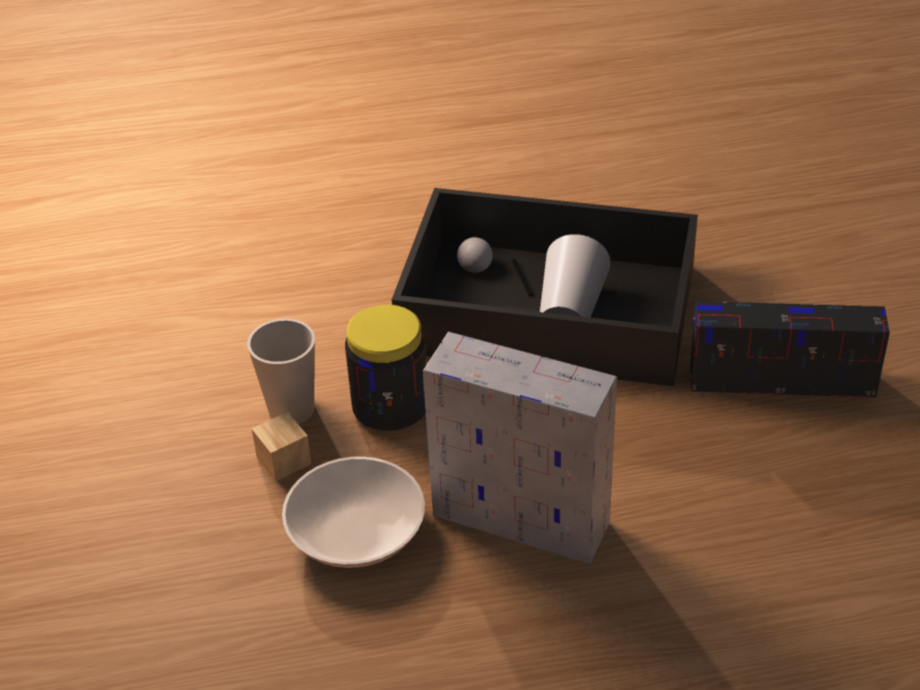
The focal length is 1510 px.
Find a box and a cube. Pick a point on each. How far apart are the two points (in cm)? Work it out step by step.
Box: at (788, 349), depth ≈ 152.6 cm
Cube: at (281, 446), depth ≈ 148.2 cm
Difference across the image ≈ 51.4 cm
Depth difference = 152.6 − 148.2 = 4.4 cm
Total distance = √(difference across the image² + depth difference²) = √(51.4² + 4.4²) = 51.6 cm
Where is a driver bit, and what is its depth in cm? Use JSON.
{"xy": [522, 278], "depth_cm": 171.1}
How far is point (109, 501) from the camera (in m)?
1.49
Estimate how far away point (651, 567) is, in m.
1.41
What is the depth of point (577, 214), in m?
1.70
